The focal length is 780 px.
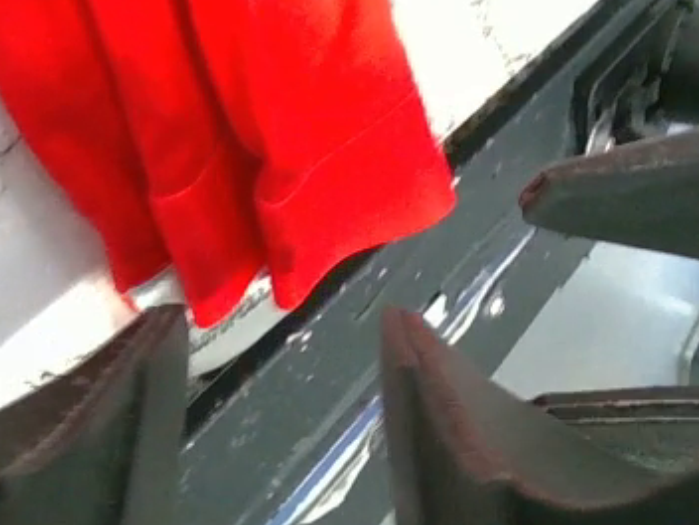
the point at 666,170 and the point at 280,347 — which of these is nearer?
the point at 666,170

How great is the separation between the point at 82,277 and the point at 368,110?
0.07 metres

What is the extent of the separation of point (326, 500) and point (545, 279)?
172mm

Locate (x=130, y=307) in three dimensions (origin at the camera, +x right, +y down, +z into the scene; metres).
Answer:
(-0.050, 0.010, 0.178)

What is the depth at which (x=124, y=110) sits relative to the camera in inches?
5.41

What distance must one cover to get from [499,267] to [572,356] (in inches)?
6.37

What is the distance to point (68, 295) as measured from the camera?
0.533 feet

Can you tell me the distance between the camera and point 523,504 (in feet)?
0.25

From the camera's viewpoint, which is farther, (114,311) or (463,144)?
(463,144)

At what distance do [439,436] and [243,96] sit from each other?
0.07m

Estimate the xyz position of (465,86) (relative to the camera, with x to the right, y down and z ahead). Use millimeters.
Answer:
(40, -62, 271)

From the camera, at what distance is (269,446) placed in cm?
24.6

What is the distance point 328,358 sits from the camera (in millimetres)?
258

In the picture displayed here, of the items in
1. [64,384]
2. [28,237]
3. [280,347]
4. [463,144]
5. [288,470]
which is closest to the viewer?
[64,384]

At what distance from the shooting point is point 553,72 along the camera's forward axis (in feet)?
1.09

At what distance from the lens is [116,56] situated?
0.425 ft

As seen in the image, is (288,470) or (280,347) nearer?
(280,347)

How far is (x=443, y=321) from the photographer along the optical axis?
1.034 ft

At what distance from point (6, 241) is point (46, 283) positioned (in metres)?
0.01

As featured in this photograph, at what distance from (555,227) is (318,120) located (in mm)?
56

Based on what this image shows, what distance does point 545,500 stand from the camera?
0.234 ft

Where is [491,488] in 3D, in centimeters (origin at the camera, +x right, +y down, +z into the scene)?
(1.5, 2.4, 8.4)

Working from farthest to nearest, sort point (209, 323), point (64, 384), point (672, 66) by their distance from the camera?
point (672, 66)
point (209, 323)
point (64, 384)
